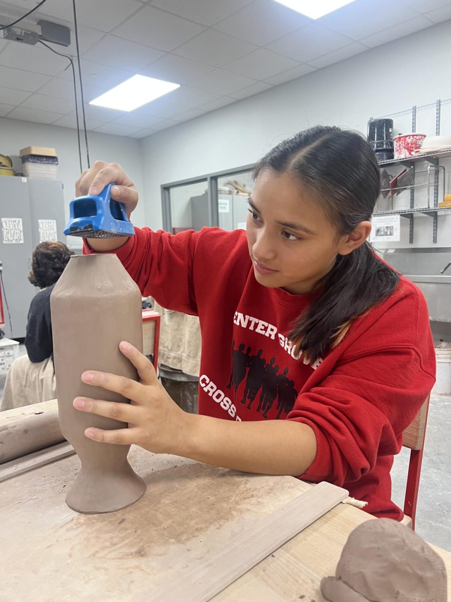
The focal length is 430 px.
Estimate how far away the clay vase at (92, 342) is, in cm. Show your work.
Endpoints: (94, 254), (103, 514)
Physical size ≈ 36.1 cm
Size in the image = √((103 - 94)² + (514 - 254)²) = 260 px
Distance = focal length × physical size / size in the image = 430 × 36.1 / 260 = 59.7 cm
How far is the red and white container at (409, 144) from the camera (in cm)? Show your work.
Endpoints: (393, 139), (424, 139)
Physical size ≈ 22.6 cm
Size in the image = 424 - 393 = 31 px
Distance = focal length × physical size / size in the image = 430 × 22.6 / 31 = 313.5 cm
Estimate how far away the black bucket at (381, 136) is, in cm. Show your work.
Endpoints: (380, 118), (380, 150)
Physical size ≈ 25.0 cm
Size in the image = 150 - 118 = 32 px
Distance = focal length × physical size / size in the image = 430 × 25.0 / 32 = 335.9 cm
